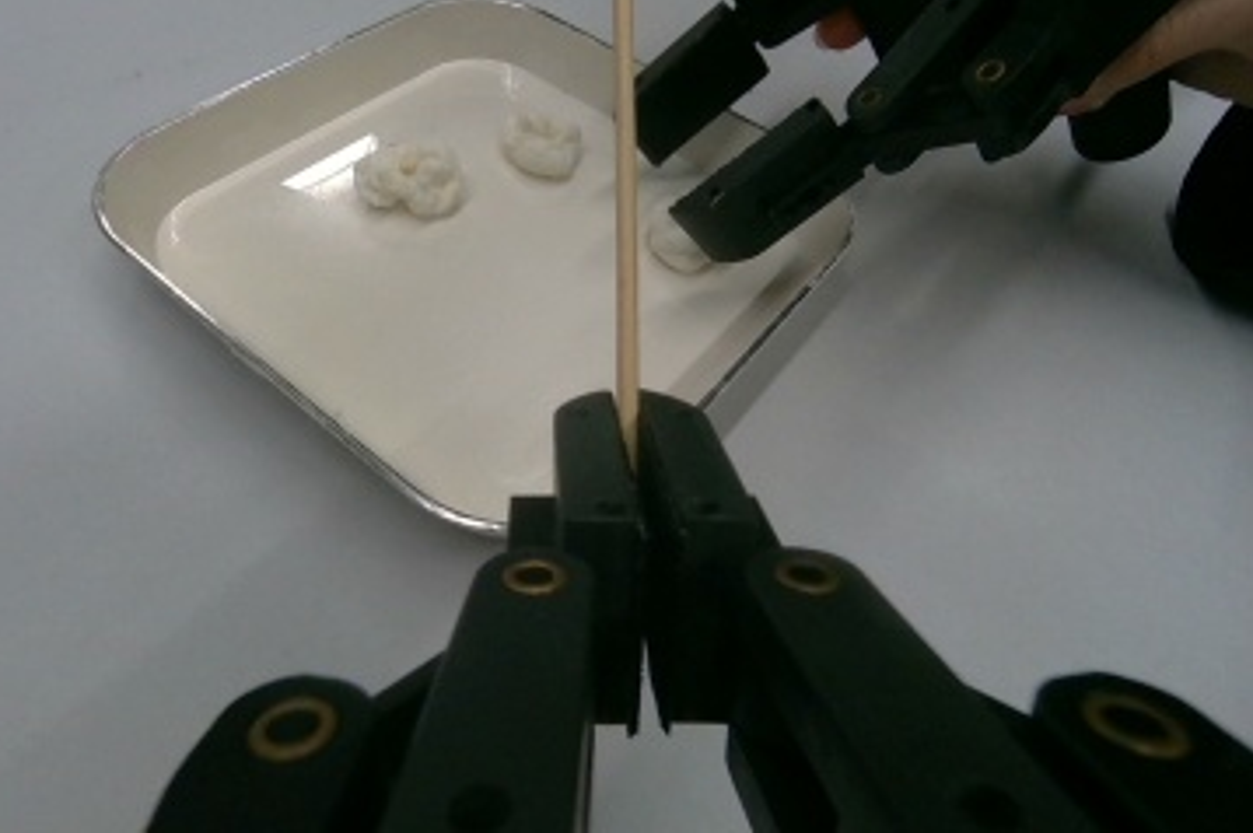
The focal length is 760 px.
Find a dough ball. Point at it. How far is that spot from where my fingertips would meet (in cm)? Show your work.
Where the fingertips would meet: pixel (607, 463), depth: about 11.4 cm
Dough ball: pixel (404, 176), depth: about 20.0 cm
Ahead = object depth - fingertip depth = 20.0 - 11.4 = 8.6 cm
Right of the fingertips: about -4.6 cm
Down from the fingertips: about -7.0 cm
Total distance = sqrt(ahead^2 + right^2 + down^2) = sqrt(8.6^2 + (-4.6)^2 + (-7.0)^2) = 12.0 cm
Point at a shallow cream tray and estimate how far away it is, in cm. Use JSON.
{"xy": [425, 327], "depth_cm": 18.4}
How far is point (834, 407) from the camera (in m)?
0.185
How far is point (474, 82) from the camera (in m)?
0.243
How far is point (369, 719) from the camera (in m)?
0.057
